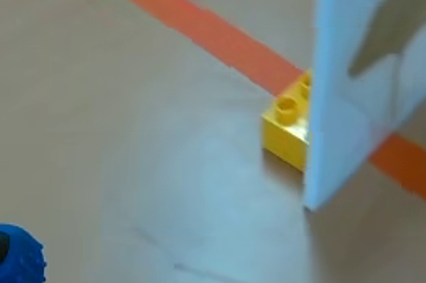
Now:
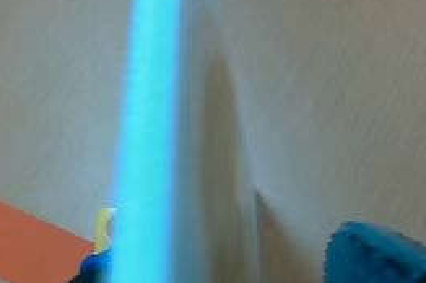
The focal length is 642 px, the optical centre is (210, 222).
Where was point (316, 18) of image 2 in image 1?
out of view
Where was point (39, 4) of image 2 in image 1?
out of view
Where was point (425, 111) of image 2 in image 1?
out of view
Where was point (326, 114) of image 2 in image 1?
out of view
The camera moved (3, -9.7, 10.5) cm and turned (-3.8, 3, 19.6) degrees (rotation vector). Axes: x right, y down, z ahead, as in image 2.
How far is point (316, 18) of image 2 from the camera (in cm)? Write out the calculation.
Same point in image 1: out of view, so can't triangulate
Estimated depth ≈ 19.2 cm
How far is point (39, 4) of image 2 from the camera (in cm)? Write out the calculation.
Same point in image 1: out of view, so can't triangulate
Estimated depth ≈ 21.7 cm
